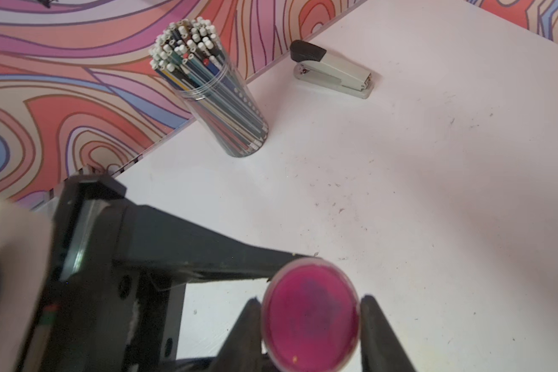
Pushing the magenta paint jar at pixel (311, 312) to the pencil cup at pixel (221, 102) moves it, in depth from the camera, farther
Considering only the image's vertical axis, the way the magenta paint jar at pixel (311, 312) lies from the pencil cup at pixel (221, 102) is down.
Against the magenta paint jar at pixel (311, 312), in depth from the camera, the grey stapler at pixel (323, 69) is farther.
